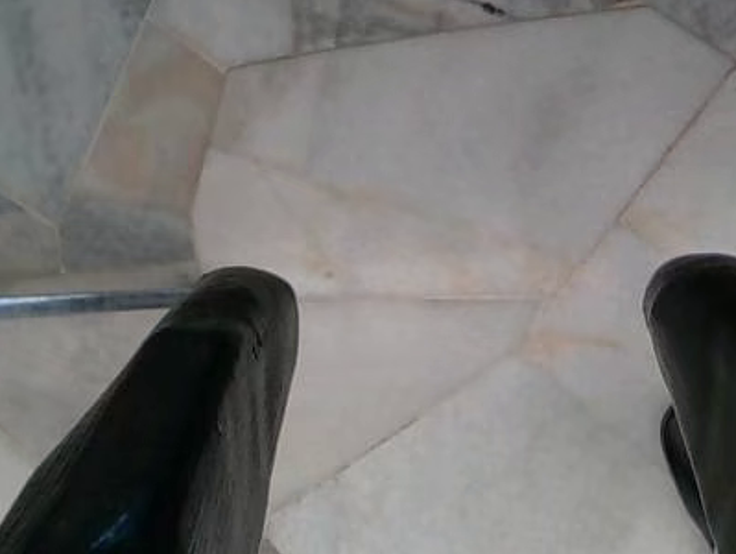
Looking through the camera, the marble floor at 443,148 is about 70.4 cm away.
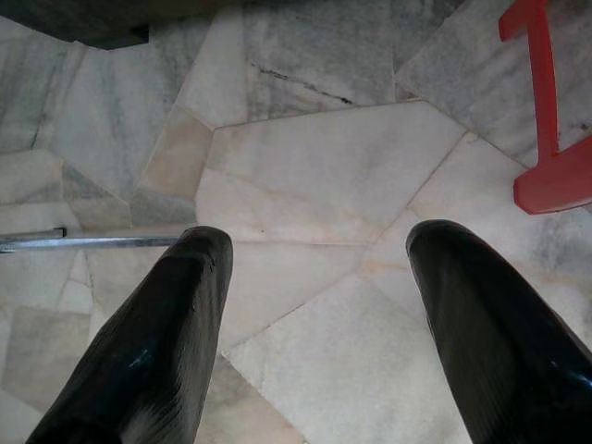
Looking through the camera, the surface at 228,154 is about 78.0 cm away.
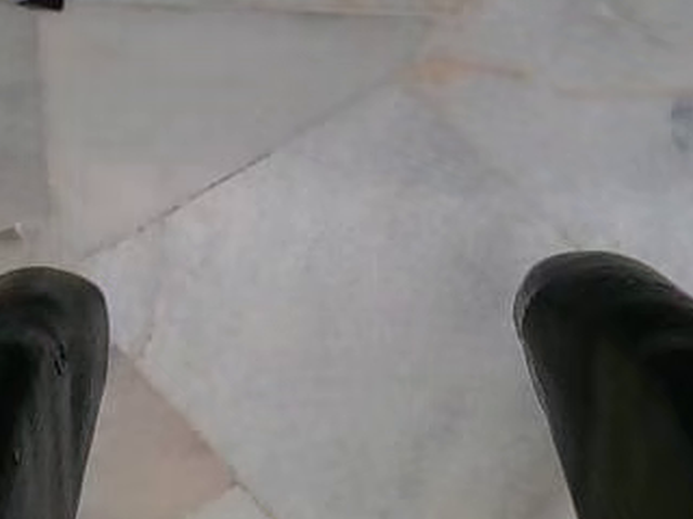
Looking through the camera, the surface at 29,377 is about 7.0 cm away.
